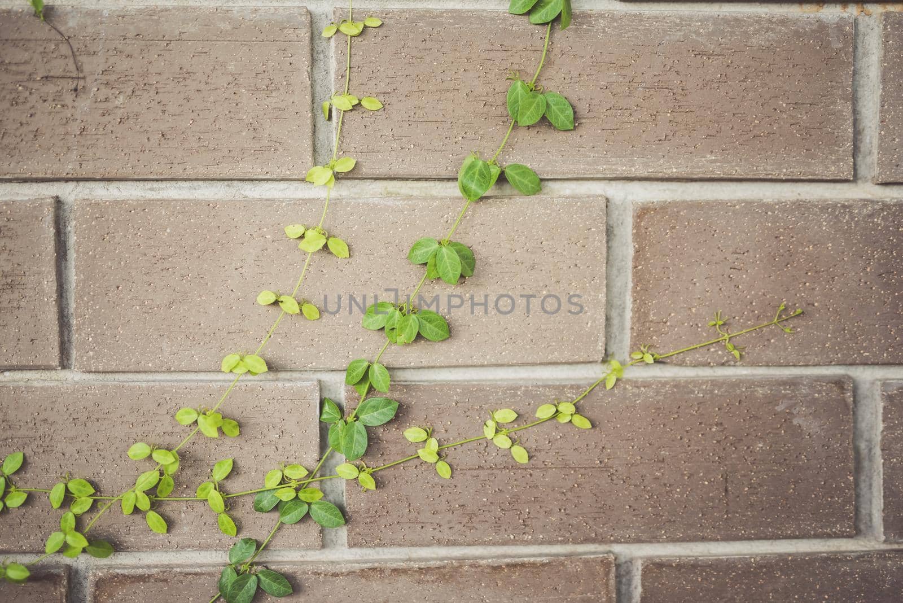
Q: how far away is the brick near (378, 233) from the camera in this shot
Reply in plain English.
A: 8.7 inches, roughly.
Q: How far from the camera would you say pixel (477, 475) is? Reply in plain English.
A: Approximately 9.1 inches.
Q: How far off is pixel (271, 507) from the brick near (378, 233)? Reply in plain English.
A: Best guess: 4.6 inches.
